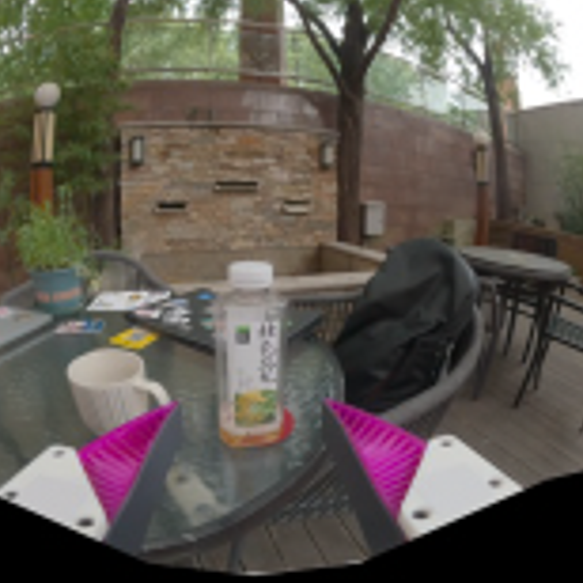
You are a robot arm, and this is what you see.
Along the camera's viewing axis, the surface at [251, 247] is 13.2 feet out.
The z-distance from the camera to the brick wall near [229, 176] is 12.0 feet.
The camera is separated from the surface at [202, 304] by 2.2 feet.
